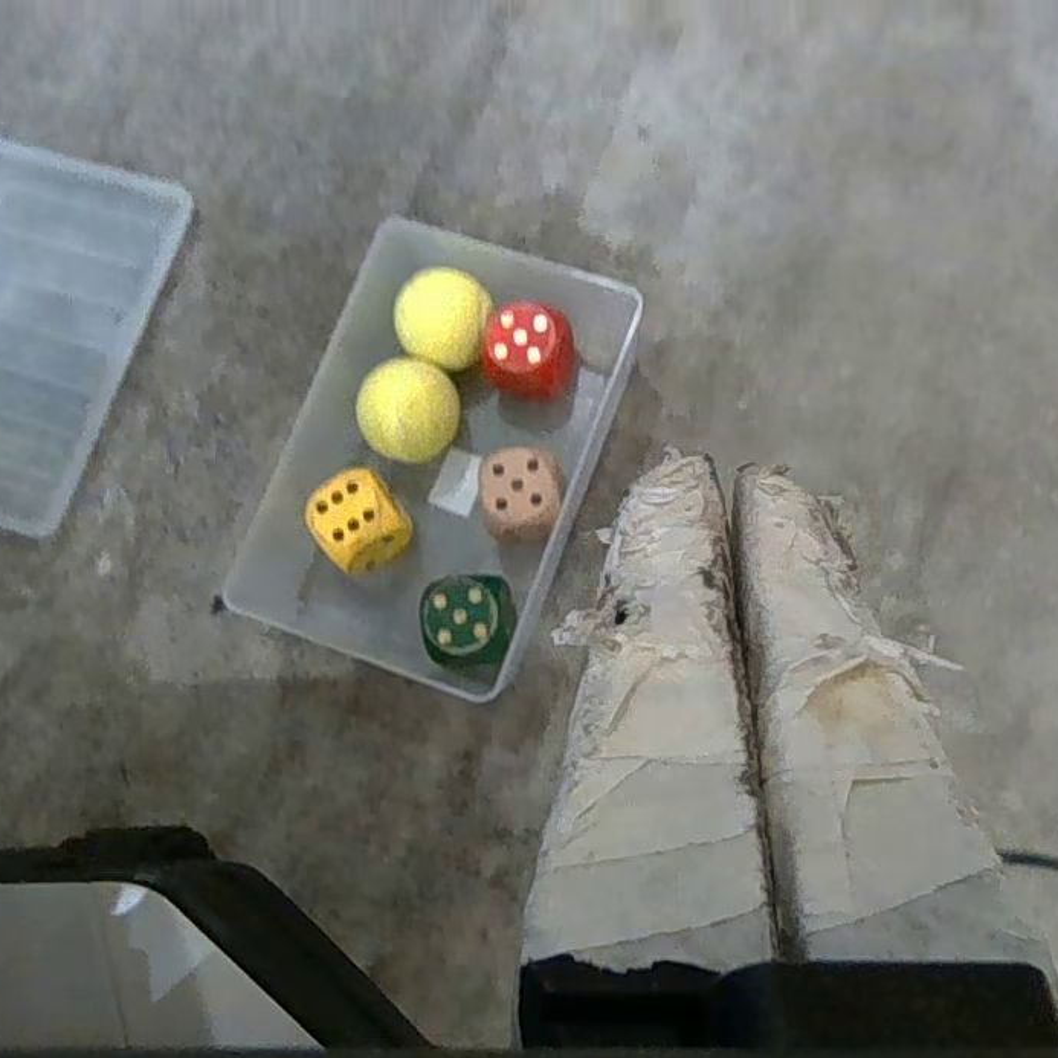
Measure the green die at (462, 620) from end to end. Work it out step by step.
Physical size ≈ 5.7 cm
Endpoints: (420, 620), (515, 620)
Size in the image = 515 - 420 = 95 px
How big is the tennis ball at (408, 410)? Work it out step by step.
Physical size ≈ 6.6 cm
Endpoints: (356, 400), (458, 420)
Size in the image = √((458 - 356)² + (420 - 400)²) = 104 px
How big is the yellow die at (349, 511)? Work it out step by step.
Physical size ≈ 6.3 cm
Endpoints: (328, 480), (385, 563)
Size in the image = √((385 - 328)² + (563 - 480)²) = 101 px
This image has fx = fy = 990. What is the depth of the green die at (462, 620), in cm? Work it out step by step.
Depth = focal length × physical size / size in the image = 990 × 5.7 / 95 = 59.4 cm
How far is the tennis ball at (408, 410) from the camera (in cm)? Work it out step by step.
Depth = focal length × physical size / size in the image = 990 × 6.6 / 104 = 62.8 cm
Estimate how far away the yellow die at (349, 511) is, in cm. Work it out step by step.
Depth = focal length × physical size / size in the image = 990 × 6.3 / 101 = 61.8 cm
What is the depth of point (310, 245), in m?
0.716
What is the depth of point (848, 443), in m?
0.658
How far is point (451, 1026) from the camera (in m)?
0.602
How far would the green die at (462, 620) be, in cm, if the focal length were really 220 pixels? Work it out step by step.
Depth = focal length × physical size / size in the image = 220 × 5.7 / 95 = 13.2 cm
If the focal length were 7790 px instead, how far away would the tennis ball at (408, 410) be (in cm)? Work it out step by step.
Depth = focal length × physical size / size in the image = 7790 × 6.6 / 104 = 494.4 cm
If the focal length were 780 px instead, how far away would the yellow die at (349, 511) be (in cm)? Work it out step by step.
Depth = focal length × physical size / size in the image = 780 × 6.3 / 101 = 48.7 cm
